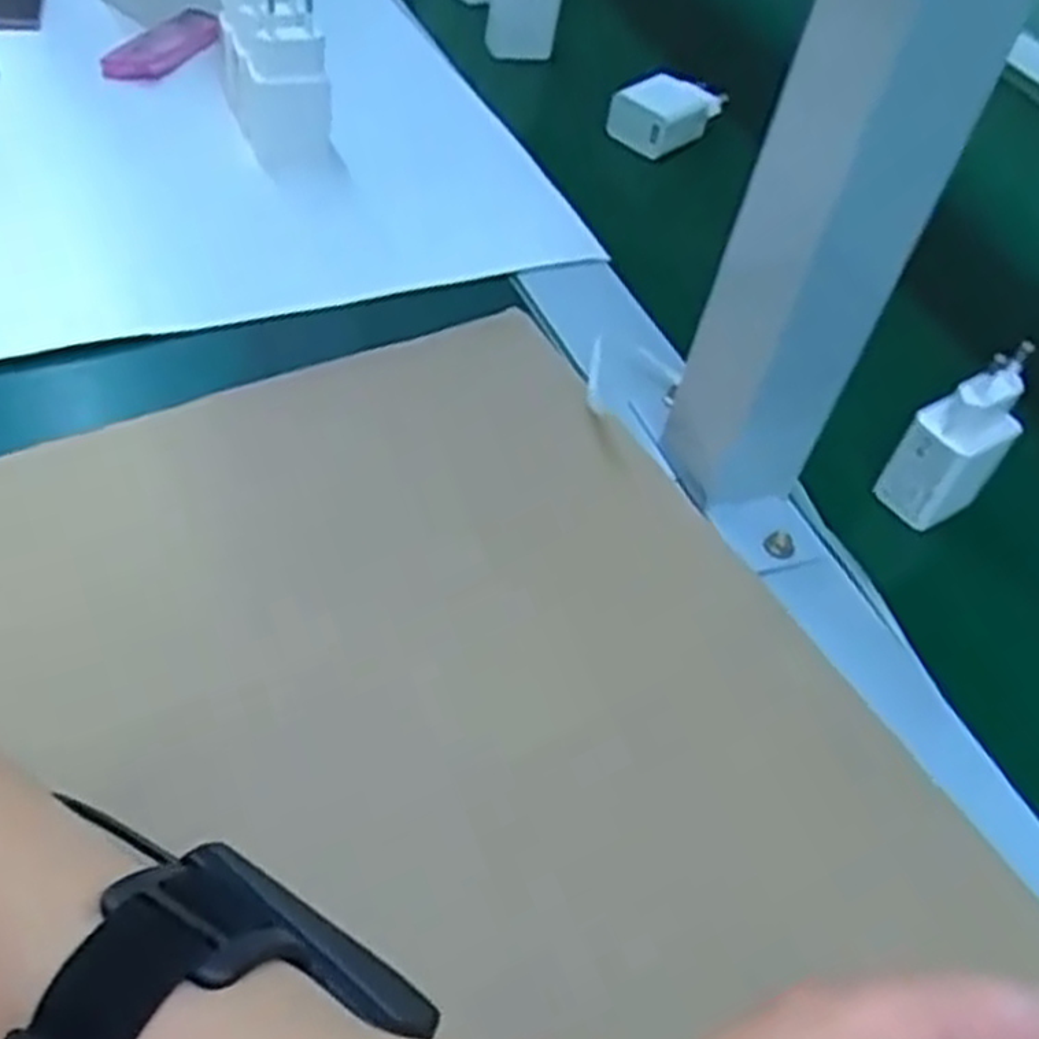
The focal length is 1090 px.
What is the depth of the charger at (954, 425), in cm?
43.7
